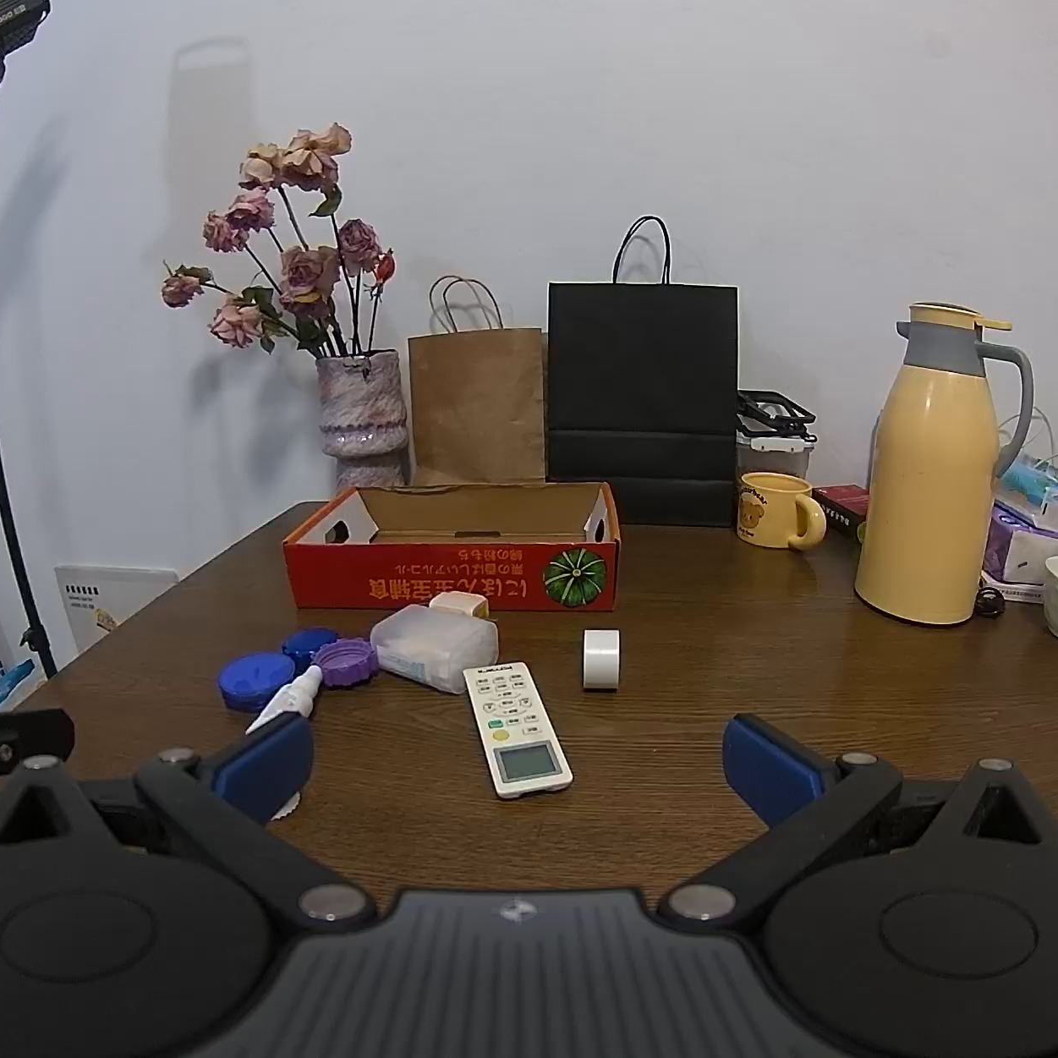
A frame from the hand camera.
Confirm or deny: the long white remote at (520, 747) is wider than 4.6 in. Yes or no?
No.
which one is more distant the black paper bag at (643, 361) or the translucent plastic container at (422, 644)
The black paper bag.
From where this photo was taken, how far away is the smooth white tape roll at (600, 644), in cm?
45.0 cm.
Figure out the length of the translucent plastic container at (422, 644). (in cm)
10.0 cm.
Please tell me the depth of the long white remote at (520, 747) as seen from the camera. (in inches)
15.0 in.
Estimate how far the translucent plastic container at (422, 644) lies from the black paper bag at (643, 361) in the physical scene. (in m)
0.505 m.
